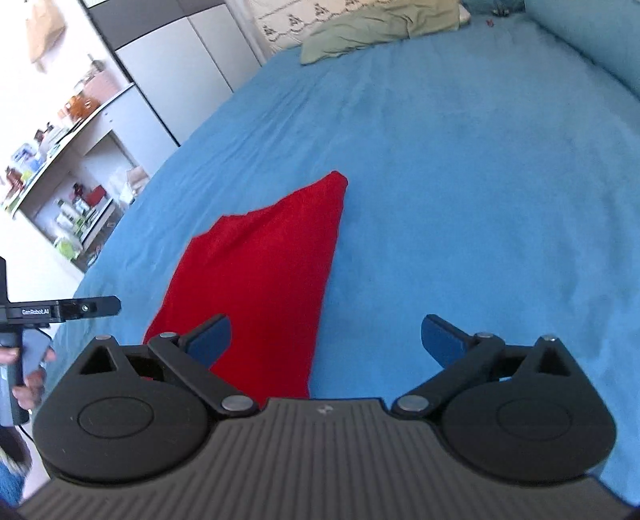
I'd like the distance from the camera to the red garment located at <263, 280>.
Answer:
12.6 in
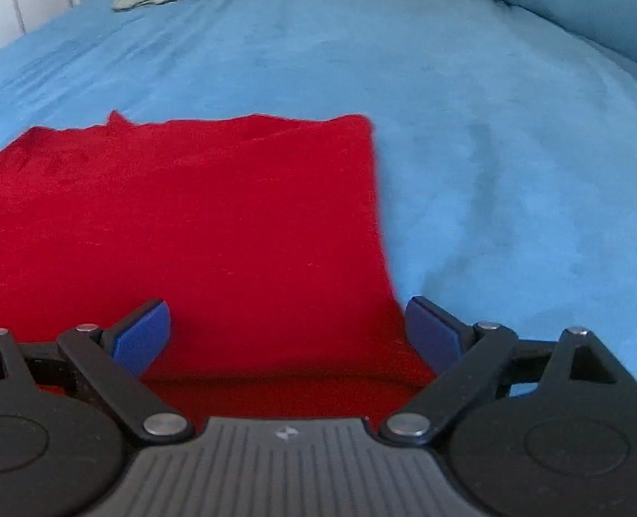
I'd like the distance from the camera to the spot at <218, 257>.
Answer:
6.1 in
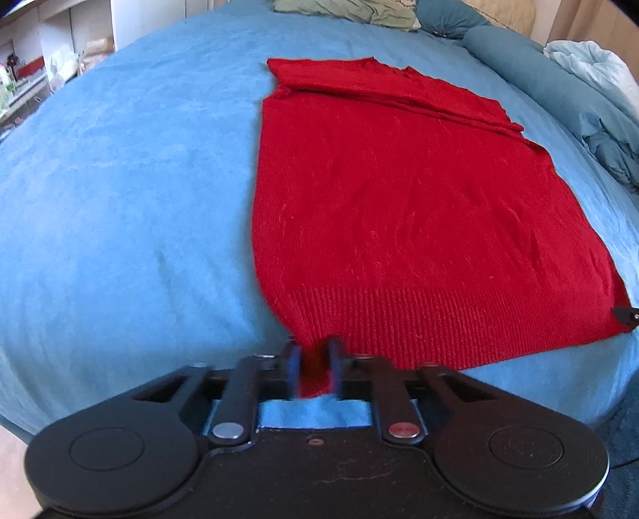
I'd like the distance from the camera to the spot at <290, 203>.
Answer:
7.8 in
